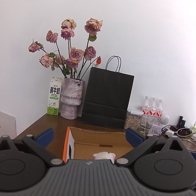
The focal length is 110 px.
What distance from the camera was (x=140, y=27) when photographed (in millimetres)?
677

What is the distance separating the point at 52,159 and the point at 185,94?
1.06m

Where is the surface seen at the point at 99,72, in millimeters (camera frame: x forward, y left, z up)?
(624, -12, 145)

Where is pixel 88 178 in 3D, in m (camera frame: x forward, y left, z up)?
(0.044, 0.004, -0.039)

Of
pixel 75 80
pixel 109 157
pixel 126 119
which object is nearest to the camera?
pixel 109 157

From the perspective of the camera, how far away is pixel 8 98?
0.73 metres

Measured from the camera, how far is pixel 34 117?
0.76m

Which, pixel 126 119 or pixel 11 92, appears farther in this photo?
pixel 11 92

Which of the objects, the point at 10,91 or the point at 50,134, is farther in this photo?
the point at 10,91

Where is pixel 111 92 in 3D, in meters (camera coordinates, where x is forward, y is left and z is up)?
(0.633, -0.076, 0.033)

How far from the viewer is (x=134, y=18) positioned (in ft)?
2.18

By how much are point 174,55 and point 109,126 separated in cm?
75.9

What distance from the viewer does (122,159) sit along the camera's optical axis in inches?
2.41

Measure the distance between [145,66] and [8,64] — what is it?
1.08 meters

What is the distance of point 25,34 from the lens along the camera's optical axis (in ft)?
2.16

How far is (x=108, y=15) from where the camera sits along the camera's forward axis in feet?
2.16

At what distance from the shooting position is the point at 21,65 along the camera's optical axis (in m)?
0.70

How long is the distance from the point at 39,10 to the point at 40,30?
229 millimetres

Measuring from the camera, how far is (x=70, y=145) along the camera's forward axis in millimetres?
334

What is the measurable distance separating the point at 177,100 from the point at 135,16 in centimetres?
74.0

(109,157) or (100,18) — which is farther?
(100,18)

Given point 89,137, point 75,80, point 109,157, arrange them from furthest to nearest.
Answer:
point 75,80, point 89,137, point 109,157

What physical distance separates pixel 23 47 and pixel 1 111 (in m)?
0.61
